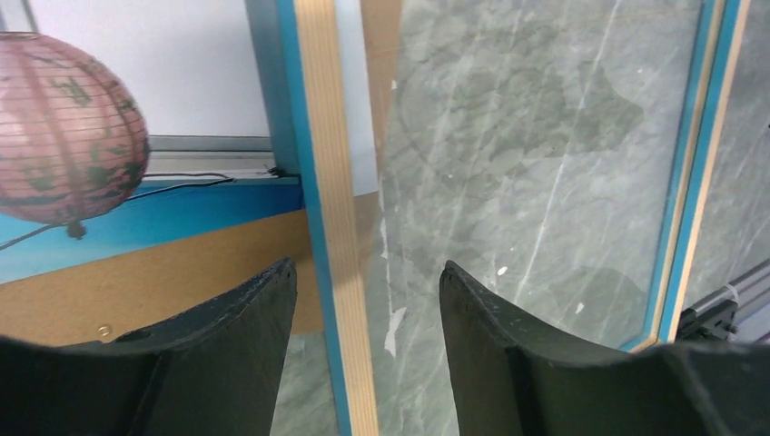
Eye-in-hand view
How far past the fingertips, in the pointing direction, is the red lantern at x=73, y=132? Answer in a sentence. The gripper's remaining advance to be level with the red lantern at x=73, y=132 is 0.9 inches.
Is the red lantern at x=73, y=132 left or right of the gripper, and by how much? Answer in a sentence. To be in line with the red lantern at x=73, y=132, the fingertips should slide 3.8 inches left.
